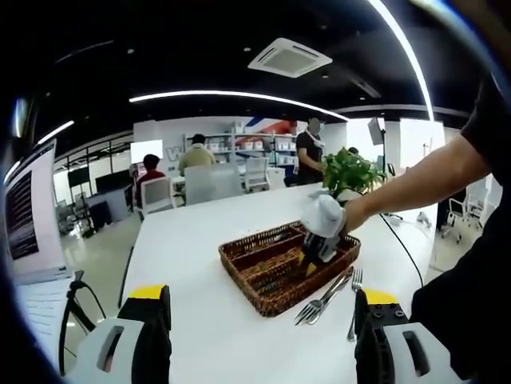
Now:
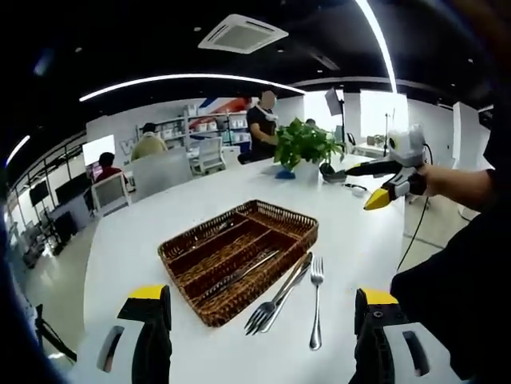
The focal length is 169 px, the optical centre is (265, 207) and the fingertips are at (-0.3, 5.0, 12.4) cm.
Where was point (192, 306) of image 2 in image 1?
[249, 298]
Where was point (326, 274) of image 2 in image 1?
[363, 284]
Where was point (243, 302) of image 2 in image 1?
[296, 298]
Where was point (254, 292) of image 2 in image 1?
[305, 292]
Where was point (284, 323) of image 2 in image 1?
[328, 318]
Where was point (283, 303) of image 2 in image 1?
[328, 303]
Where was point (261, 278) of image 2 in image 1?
[311, 281]
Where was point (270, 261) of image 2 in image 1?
[319, 269]
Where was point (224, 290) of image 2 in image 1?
[280, 287]
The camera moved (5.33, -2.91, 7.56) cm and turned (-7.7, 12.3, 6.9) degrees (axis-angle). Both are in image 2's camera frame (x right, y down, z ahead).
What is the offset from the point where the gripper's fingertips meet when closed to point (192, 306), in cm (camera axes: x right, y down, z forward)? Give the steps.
Same point in image 1: (249, 298)
Lens distortion: too large to triangulate
Estimated depth ~ 23.3 cm
Right of the camera ~ -12.5 cm
Down from the camera ~ 17.0 cm
Offset = (right, down, depth) - fingertips = (-12.5, 17.0, 23.3) - (-0.3, 5.0, 12.4) = (-12.2, 12.0, 10.9) cm
Would closing now pinch that exact spot? no
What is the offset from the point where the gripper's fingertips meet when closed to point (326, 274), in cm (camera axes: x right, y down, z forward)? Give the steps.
Same point in image 1: (363, 284)
Lens distortion: too large to triangulate
Estimated depth ~ 32.2 cm
Right of the camera ~ 13.0 cm
Down from the camera ~ 14.3 cm
Offset = (right, down, depth) - fingertips = (13.0, 14.3, 32.2) - (-0.3, 5.0, 12.4) = (13.3, 9.3, 19.8) cm
Would closing now pinch that exact spot? no
